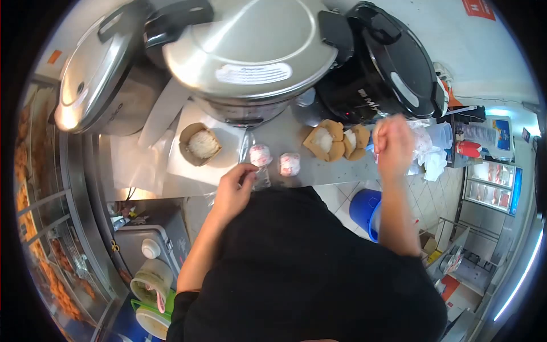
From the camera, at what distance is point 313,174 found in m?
0.71

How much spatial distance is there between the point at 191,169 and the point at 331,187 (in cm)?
125.0

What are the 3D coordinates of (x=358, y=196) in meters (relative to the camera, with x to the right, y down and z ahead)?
(0.818, 0.198, 1.754)

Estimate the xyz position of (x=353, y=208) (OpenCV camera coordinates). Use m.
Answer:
(0.790, 0.339, 1.814)

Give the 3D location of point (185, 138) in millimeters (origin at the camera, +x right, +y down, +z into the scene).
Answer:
(-305, -125, 481)

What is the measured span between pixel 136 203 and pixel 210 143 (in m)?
1.31

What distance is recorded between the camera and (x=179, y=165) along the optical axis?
0.56 metres

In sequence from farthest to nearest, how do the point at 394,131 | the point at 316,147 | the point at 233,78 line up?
the point at 316,147 > the point at 233,78 > the point at 394,131

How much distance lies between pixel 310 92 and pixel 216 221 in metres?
0.57

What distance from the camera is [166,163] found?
21.56 inches

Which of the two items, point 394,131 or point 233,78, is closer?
point 394,131

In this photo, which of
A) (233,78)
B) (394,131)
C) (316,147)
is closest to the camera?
(394,131)

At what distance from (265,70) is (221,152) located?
0.40m

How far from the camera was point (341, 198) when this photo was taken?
1.67 metres

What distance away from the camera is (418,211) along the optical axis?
214.2 cm

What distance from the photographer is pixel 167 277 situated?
0.54m

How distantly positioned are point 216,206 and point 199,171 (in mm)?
266

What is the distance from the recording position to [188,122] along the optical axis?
55.1 centimetres

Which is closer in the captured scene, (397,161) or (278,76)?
(397,161)

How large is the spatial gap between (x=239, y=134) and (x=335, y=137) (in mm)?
354

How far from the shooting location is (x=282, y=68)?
0.846ft

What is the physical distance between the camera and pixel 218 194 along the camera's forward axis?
381 mm
